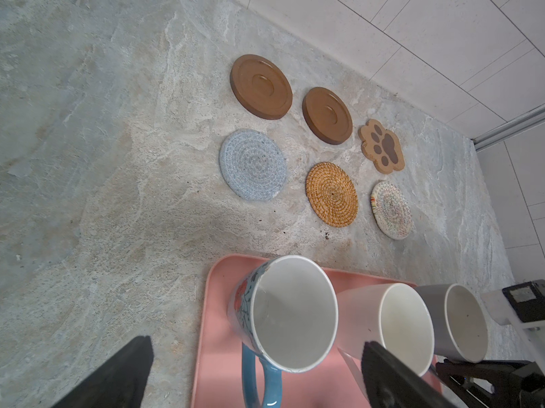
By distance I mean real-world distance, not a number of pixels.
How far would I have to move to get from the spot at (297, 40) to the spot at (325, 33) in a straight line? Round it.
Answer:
8 cm
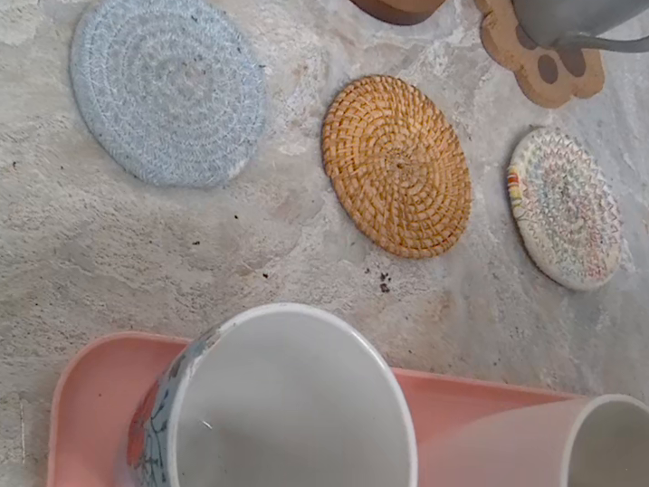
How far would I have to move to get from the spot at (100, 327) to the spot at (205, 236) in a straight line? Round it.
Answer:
7 cm
